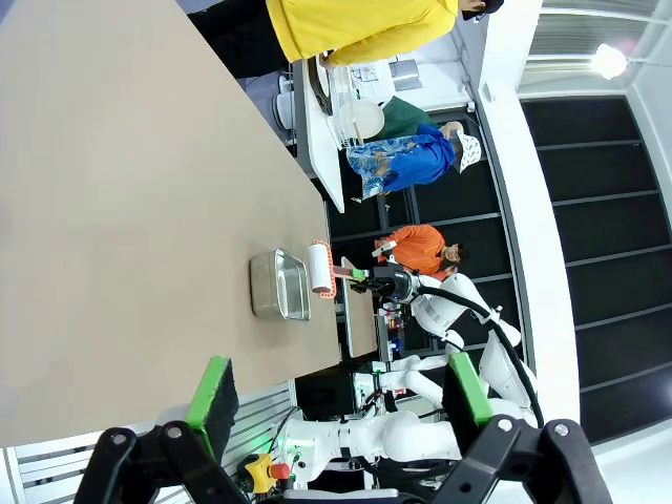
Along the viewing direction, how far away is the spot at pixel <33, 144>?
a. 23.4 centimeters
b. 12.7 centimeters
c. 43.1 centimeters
a.

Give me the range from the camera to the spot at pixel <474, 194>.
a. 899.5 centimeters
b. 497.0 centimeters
b.

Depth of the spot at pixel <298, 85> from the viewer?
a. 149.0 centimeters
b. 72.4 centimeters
a.

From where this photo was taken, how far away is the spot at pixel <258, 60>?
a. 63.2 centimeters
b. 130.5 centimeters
b.

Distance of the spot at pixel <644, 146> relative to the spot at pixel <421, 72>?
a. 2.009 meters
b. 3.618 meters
b.

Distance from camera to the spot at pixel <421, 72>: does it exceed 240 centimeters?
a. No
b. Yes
b.

